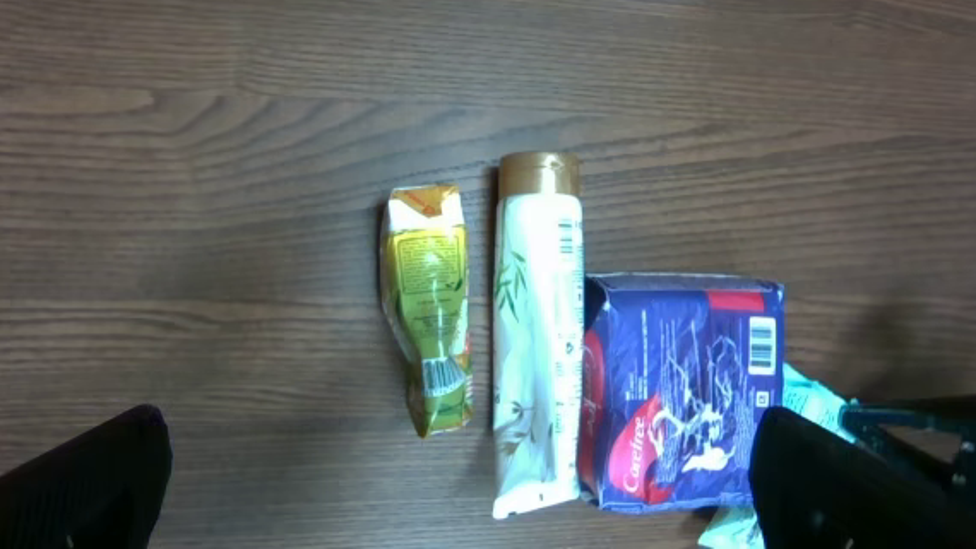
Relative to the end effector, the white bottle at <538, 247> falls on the right.
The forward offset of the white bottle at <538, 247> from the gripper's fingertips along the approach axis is 205 millimeters.
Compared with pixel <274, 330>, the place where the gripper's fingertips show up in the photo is lower.
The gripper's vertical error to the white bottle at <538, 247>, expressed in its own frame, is 65 millimeters down.
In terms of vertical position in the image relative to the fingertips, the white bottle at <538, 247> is further up.
